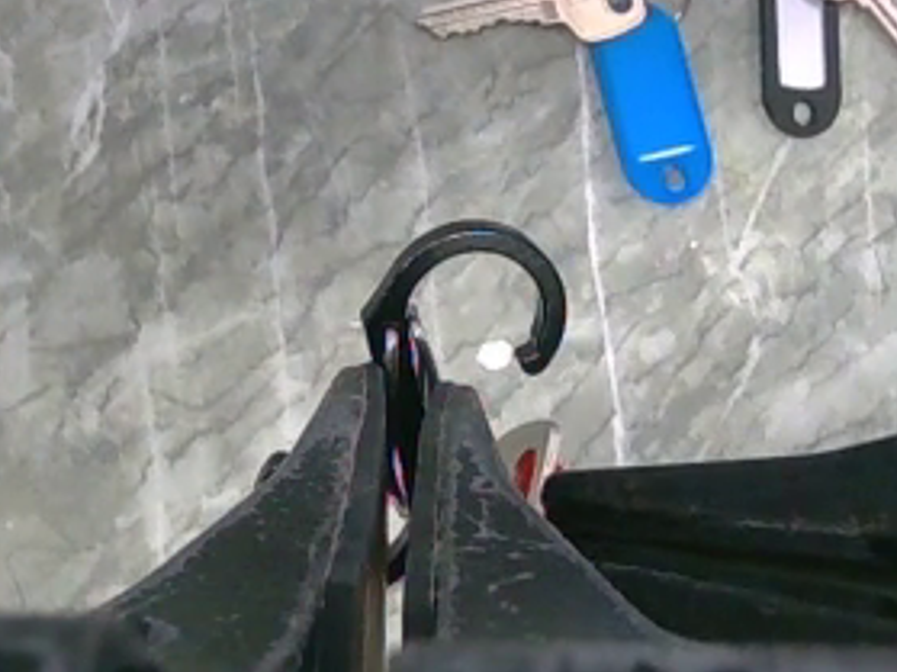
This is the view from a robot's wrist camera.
[INFO] the blue-tagged key @ x=641, y=69 physical width (mm): 21
[INFO] max dimension of the blue-tagged key @ x=641, y=69 (mm): 40
[INFO] the blue-tagged key @ x=641, y=69 depth (from camera) (mm): 290
